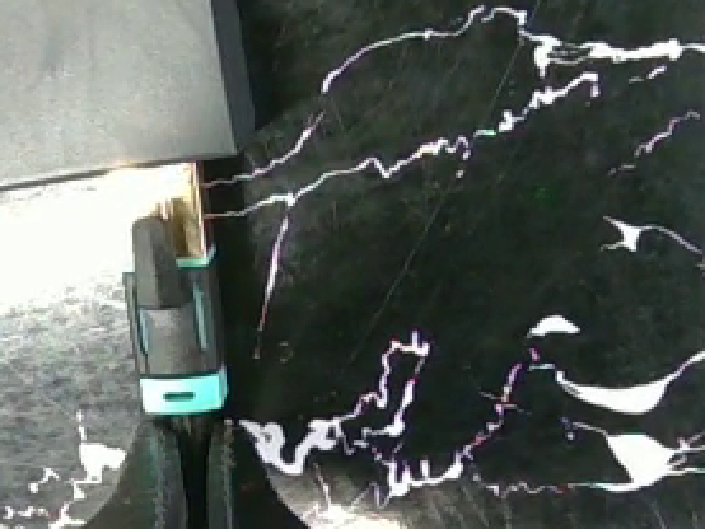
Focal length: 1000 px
### Would the spot at pixel [209, 362] be more than 30 cm from the camera in this shot? (yes/no)
No

### Would the spot at pixel [131, 202] be more than 6 cm from the camera in this shot? (yes/no)
Yes

### Would the spot at pixel [296, 464] be more than 33 cm from the camera in this shot? (yes/no)
No

### Would the spot at pixel [355, 242] be more than 30 cm from the camera in this shot? (yes/no)
No

### Would the spot at pixel [668, 456] be more than 12 cm from the camera in this shot? (yes/no)
Yes

